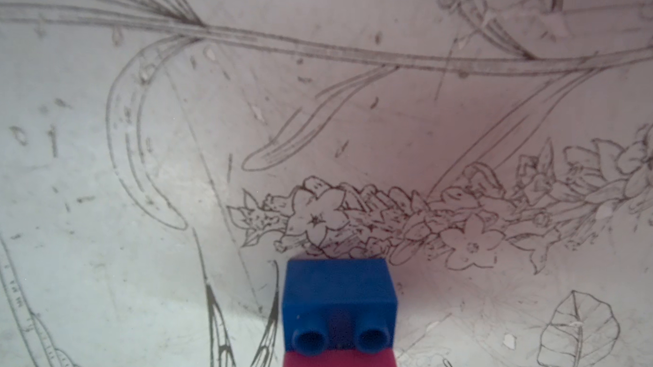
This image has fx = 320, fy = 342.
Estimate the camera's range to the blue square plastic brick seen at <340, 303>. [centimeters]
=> 8.7 cm
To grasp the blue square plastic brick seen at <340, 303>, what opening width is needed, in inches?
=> 1.2 in
